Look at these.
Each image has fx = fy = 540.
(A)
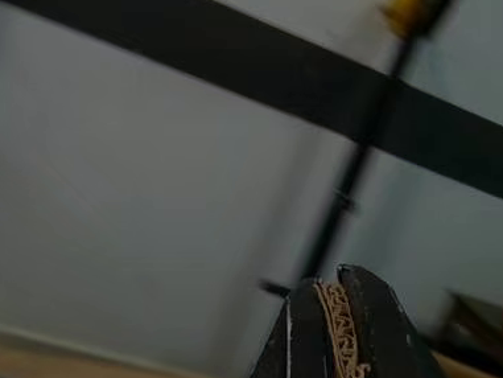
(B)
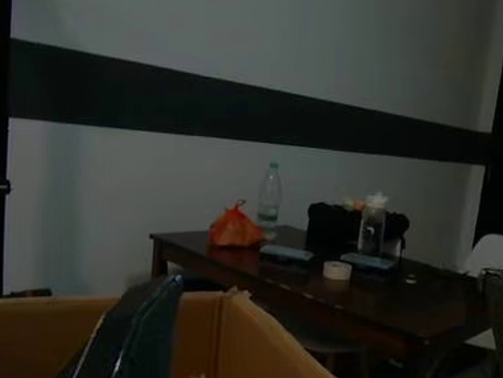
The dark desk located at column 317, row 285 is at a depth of 105cm.
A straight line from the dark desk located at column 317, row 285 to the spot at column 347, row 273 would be 10cm long.
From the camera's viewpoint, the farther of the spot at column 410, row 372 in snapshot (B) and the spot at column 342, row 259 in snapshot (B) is the spot at column 342, row 259 in snapshot (B).
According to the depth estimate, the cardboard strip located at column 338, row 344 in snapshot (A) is 8cm from the camera.
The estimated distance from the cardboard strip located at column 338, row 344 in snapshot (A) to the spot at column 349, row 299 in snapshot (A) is 1cm.
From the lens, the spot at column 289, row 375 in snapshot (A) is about 7cm away.
